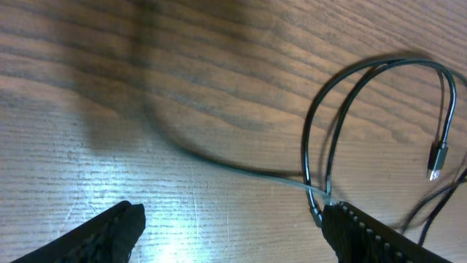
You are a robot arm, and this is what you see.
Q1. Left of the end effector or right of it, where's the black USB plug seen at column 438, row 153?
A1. right

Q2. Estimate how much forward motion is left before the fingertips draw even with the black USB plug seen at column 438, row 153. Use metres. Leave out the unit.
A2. 0.151

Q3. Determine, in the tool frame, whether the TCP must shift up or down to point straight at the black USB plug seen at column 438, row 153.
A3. down

